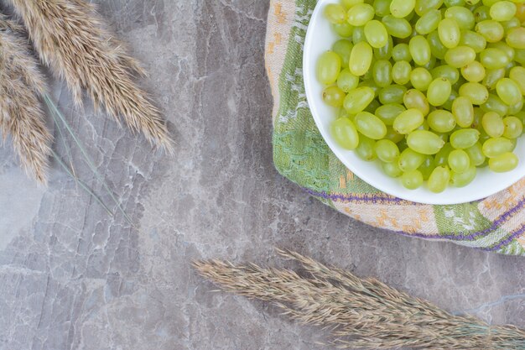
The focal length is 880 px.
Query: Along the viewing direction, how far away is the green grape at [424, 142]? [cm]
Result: 47.4 centimetres.
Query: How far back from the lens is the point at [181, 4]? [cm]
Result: 58.0 centimetres.
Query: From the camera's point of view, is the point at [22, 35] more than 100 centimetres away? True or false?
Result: False.
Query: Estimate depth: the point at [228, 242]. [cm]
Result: 58.7 centimetres.
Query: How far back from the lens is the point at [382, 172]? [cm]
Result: 50.6 centimetres.
